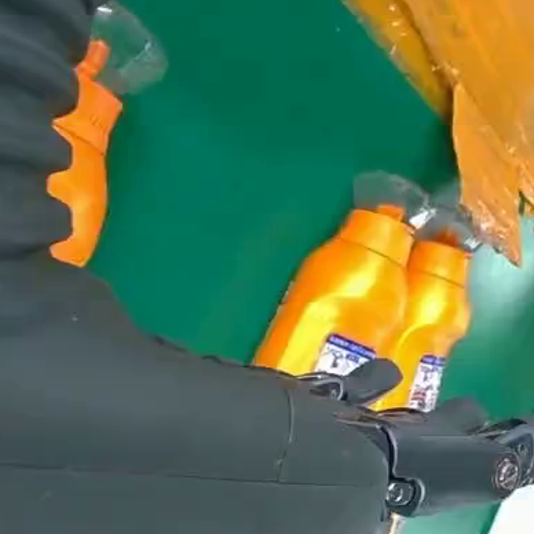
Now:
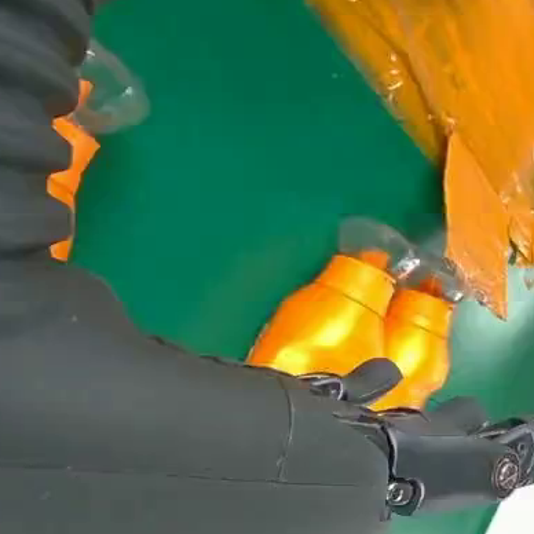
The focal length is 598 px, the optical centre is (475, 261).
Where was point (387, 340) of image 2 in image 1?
[410, 289]
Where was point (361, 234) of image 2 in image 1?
[375, 188]
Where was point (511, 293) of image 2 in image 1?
[523, 242]
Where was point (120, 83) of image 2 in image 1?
[137, 43]
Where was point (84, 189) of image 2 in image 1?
[112, 149]
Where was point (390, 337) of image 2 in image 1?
[413, 286]
